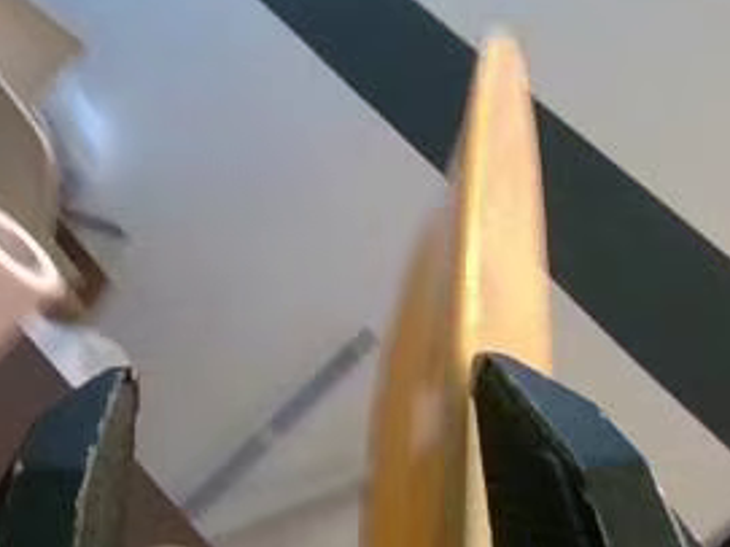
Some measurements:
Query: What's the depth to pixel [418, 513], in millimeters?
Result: 118 millimeters
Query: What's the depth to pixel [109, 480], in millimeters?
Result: 95 millimeters
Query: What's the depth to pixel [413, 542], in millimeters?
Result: 118 millimeters
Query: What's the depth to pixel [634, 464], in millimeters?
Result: 90 millimeters
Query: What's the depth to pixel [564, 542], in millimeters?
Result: 87 millimeters
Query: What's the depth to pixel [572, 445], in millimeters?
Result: 92 millimeters
